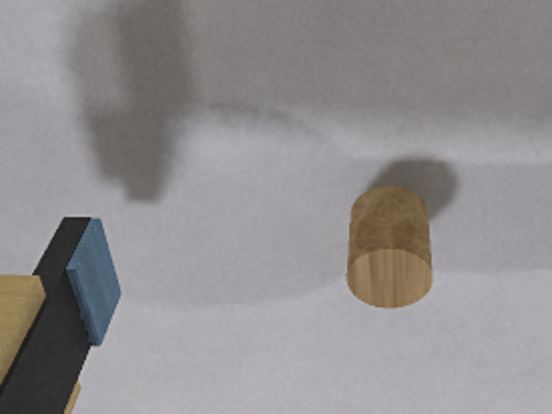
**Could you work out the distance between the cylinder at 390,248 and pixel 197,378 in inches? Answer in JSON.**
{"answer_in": 4.0}

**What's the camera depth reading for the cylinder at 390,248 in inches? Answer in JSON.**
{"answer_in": 5.7}

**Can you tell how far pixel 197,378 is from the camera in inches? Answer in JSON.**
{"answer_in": 8.8}

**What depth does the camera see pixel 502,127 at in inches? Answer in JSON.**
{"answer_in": 5.7}

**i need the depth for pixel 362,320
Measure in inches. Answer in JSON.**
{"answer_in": 7.7}

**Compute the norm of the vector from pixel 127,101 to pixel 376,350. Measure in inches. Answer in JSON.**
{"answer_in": 4.1}

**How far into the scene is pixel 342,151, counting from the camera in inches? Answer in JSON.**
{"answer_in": 6.1}

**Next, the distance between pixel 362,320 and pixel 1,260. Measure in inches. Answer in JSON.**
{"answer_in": 4.0}

